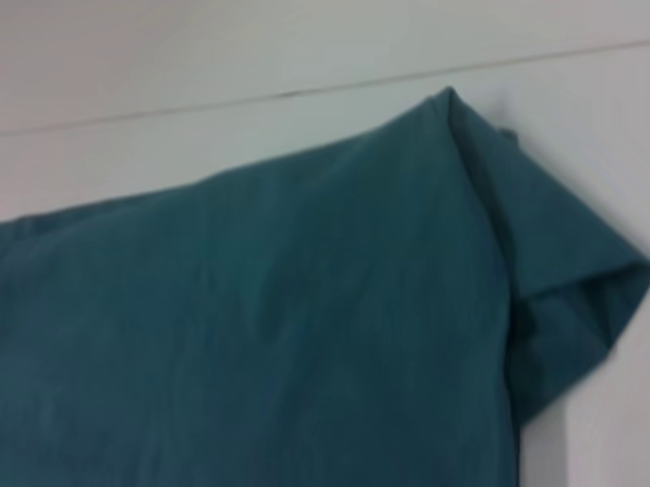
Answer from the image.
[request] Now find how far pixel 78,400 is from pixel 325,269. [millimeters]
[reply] 165
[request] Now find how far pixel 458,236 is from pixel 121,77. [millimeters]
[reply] 366
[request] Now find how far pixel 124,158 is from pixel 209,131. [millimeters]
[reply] 77
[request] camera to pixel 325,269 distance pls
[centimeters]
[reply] 33.2
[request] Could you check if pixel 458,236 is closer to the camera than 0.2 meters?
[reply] No
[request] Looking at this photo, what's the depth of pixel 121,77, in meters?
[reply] 0.540
